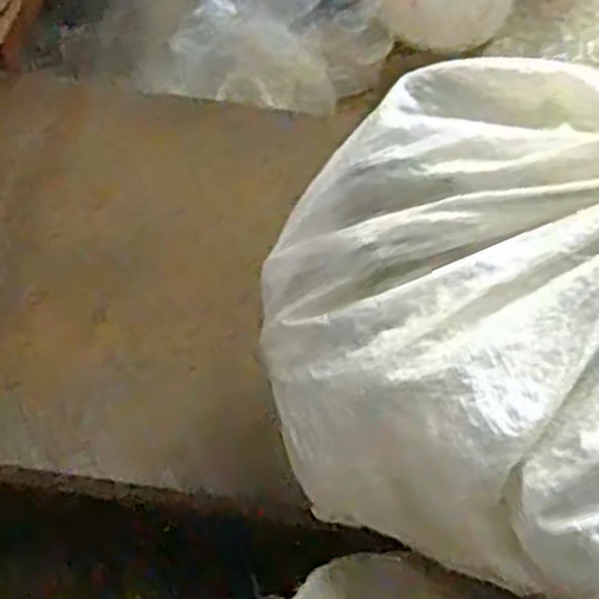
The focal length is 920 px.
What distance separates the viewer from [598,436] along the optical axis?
0.58 meters

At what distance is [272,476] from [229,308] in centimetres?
16.2

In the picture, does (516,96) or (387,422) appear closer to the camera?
(387,422)

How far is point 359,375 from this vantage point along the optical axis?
0.68m

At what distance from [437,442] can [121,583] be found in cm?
37.7

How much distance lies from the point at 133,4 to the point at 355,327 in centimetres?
104.3

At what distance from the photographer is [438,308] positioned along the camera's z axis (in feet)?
2.20

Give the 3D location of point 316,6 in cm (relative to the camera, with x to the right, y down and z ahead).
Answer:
(2.8, -48.5, 151.2)

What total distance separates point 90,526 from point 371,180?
0.41 metres

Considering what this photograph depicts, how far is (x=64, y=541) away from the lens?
84.7 centimetres

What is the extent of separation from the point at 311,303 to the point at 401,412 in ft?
0.43

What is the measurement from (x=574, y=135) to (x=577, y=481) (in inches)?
10.64

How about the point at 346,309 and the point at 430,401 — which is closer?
the point at 430,401

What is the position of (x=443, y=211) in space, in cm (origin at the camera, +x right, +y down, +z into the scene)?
(10.9, -6.7, 70.5)

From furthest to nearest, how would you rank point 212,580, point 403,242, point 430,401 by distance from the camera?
1. point 212,580
2. point 403,242
3. point 430,401

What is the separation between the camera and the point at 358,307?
2.315ft

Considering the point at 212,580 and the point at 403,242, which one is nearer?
the point at 403,242

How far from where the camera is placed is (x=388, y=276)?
0.70m

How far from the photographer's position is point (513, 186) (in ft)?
2.29

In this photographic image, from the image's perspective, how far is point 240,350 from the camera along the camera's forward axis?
856 mm

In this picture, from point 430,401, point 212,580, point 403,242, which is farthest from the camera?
point 212,580

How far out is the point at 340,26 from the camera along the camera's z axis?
1.52 metres

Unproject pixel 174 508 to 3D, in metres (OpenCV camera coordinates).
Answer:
(-0.117, 0.195, 0.856)
